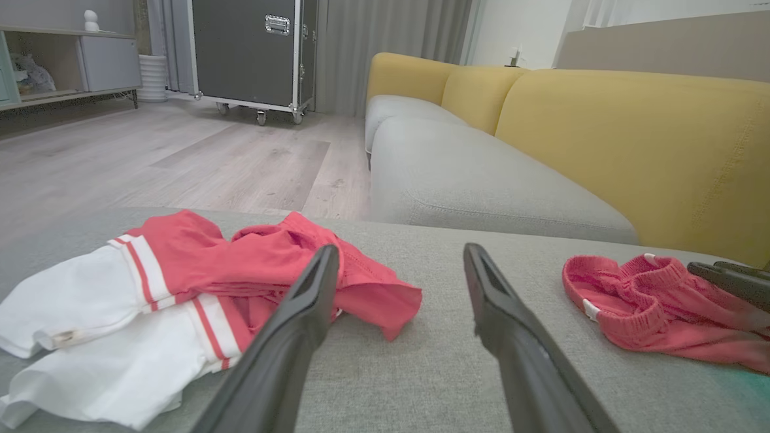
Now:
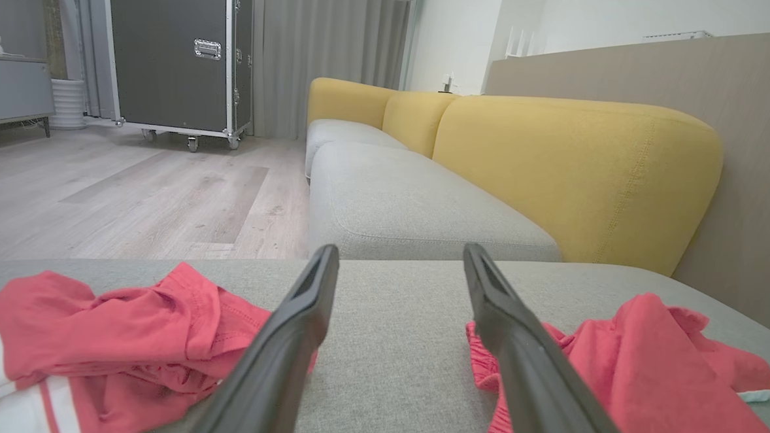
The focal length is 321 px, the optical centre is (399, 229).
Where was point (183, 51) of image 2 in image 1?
[255, 27]
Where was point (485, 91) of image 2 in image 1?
[557, 65]
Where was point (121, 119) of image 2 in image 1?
[199, 93]
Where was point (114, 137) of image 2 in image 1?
[192, 110]
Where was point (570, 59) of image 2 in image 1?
[660, 29]
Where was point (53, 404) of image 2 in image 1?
[207, 317]
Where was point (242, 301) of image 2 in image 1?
[352, 247]
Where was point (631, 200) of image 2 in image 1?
[727, 185]
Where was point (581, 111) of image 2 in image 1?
[674, 85]
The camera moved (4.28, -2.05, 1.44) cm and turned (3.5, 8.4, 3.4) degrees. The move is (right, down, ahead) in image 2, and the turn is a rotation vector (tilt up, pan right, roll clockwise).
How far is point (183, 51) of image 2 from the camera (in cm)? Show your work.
In image 1: (255, 27)
Lens distortion: small
Corrected for the turn = (255, 27) rotated by (-3.5, -8.4, -3.4) degrees = (189, 49)
Disparity in x = 189 - 183 = 6 px, too small to triangulate
Estimated depth ≈ 198.7 cm
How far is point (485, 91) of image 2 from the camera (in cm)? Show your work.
In image 1: (557, 65)
Lens distortion: small
Corrected for the turn = (557, 65) rotated by (-3.5, -8.4, -3.4) degrees = (490, 90)
Disparity in x = 490 - 485 = 5 px, too small to triangulate
Estimated depth ≈ 184.6 cm
